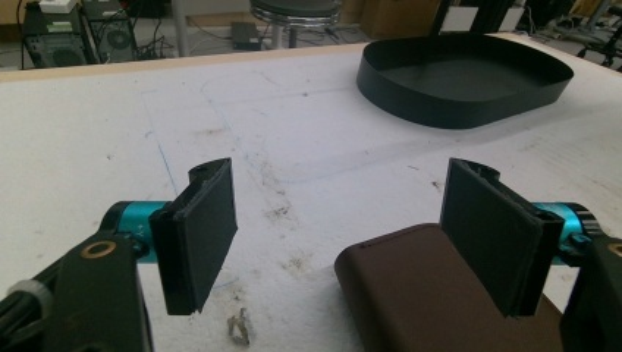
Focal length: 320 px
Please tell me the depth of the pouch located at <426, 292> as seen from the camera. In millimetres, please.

136 mm.

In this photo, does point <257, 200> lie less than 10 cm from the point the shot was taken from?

No.

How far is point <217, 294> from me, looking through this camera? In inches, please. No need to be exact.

6 in.

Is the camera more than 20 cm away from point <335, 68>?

Yes.

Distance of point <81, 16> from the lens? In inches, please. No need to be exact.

49 in.

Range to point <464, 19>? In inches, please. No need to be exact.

76 in.

